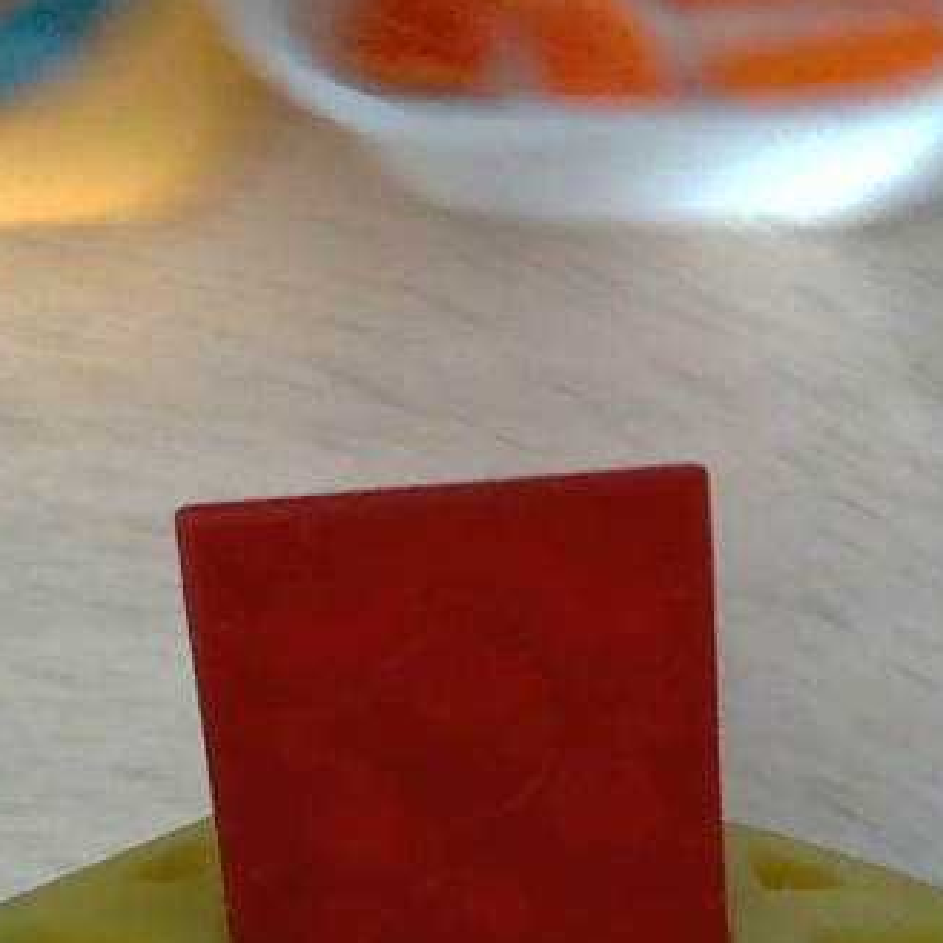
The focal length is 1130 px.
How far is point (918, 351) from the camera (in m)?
0.236
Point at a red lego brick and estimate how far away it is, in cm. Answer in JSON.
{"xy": [457, 680], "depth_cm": 6.5}
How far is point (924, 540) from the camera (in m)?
0.228
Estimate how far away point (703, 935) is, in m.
0.068
